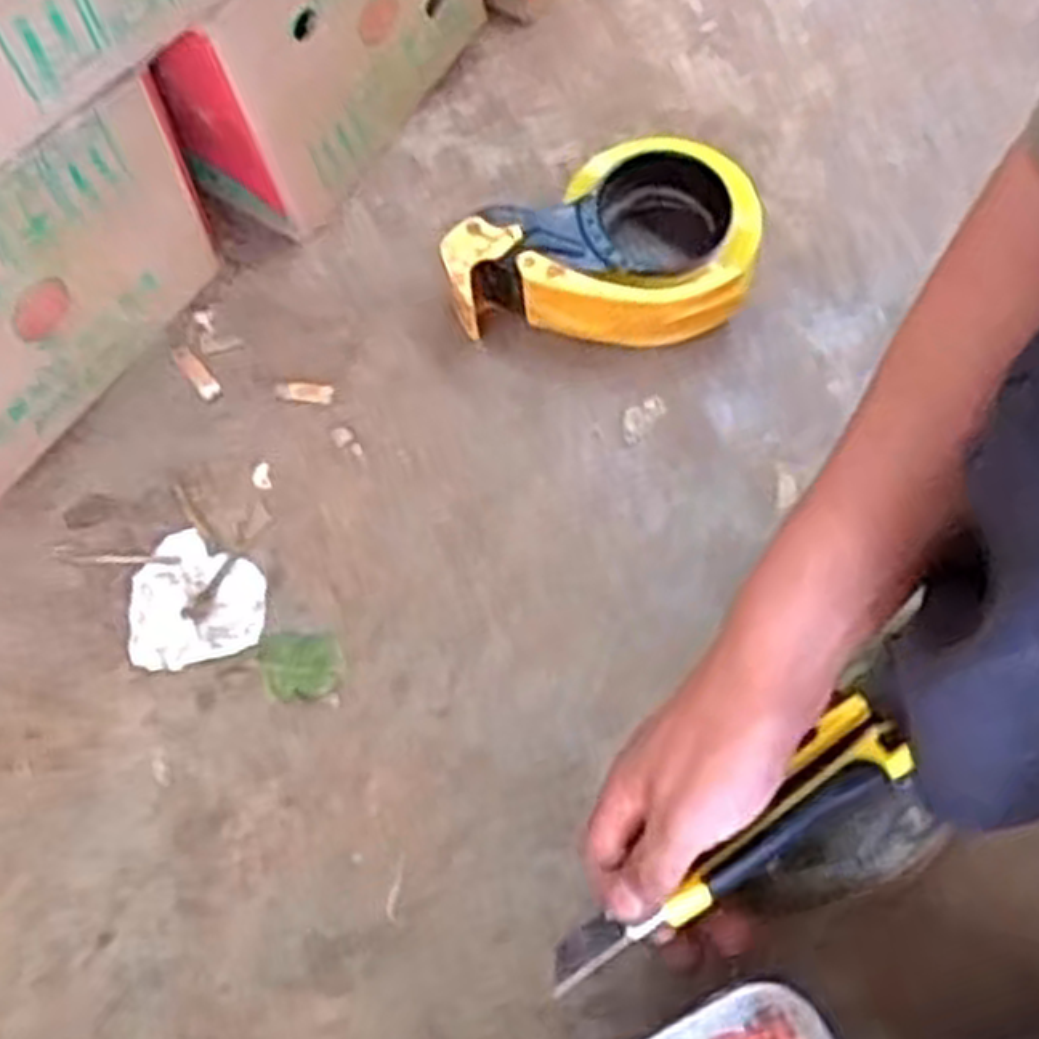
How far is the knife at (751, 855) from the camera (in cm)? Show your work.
Opposite edges: (561, 997), (881, 713)
Actual size across the line of sight ~ 17.8 cm
Size in pixels = sqrt((881 - 561)**2 + (997 - 713)**2) = 428 px
Focal length ~ 1260 px
Depth = focal length * actual size / size in pixels = 1260 * 17.8 / 428 = 52.4 cm
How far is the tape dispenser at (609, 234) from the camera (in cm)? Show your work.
Opposite edges: (461, 324), (760, 197)
Actual size across the line of sight ~ 18.8 cm
Size in pixels = sqrt((760 - 461)**2 + (324 - 197)**2) = 325 px
Depth = focal length * actual size / size in pixels = 1260 * 18.8 / 325 = 72.9 cm
